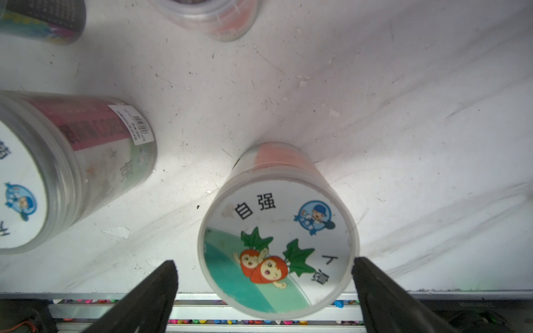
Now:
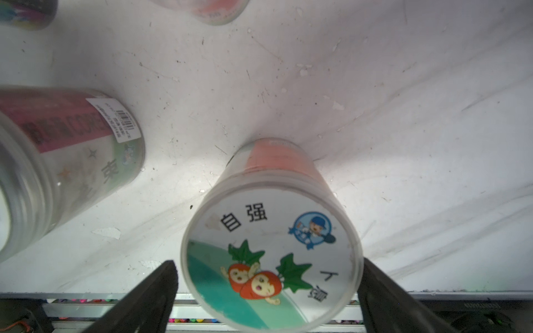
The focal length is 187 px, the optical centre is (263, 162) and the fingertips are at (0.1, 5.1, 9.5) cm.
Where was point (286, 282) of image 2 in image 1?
[291, 266]
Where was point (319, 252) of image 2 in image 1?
[320, 237]
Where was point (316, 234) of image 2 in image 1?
[318, 221]
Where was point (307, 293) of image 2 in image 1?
[310, 276]
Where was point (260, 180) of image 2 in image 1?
[269, 173]
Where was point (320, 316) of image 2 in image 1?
[323, 299]
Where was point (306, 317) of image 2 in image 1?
[310, 299]
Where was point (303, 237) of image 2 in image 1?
[307, 224]
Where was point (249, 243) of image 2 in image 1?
[259, 230]
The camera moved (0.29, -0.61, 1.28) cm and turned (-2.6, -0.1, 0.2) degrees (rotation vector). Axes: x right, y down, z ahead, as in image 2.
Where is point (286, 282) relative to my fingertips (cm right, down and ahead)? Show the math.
Same point in image 1: (291, 266)
Lens distortion: small
Without the rotation = (291, 266) rotated by (2.6, 0.1, -0.2) degrees = (291, 255)
Shift in y = 255 - 282 = -27 px
Pixels from centre = 255 - 162 = 93 px
Depth = (focal length * move down - pixels from centre * move ahead) / shift = (187 * (-0.61) - 93 * 1.28) / (-27) = (-114.07 - 119.04) / (-27) = -233.11 / (-27) = 8.6 cm
Right of the camera: about 1.1 cm
Down from the camera: about 5.2 cm
Offset = (right, down, depth) - fingertips = (1.1, 5.2, 8.6) - (0.1, 5.1, 9.5) = (1.0, 0.1, -0.9) cm
Would the fingertips close on that exact spot? yes
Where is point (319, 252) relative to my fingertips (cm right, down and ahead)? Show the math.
Same point in image 1: (320, 237)
Lens distortion: small
Without the rotation = (320, 237) rotated by (2.6, 0.1, -0.2) degrees = (320, 227)
Shift in y = 227 - 252 = -25 px
Pixels from centre = 227 - 162 = 65 px
Depth = (focal length * move down - pixels from centre * move ahead) / shift = (187 * (-0.61) - 65 * 1.28) / (-25) = (-114.07 - 83.2) / (-25) = -197.27 / (-25) = 7.9 cm
Right of the camera: about 2.3 cm
Down from the camera: about 3.5 cm
Offset = (right, down, depth) - fingertips = (2.3, 3.5, 7.9) - (0.1, 5.1, 9.5) = (2.2, -1.6, -1.6) cm
Would the fingertips close on that exact spot? no
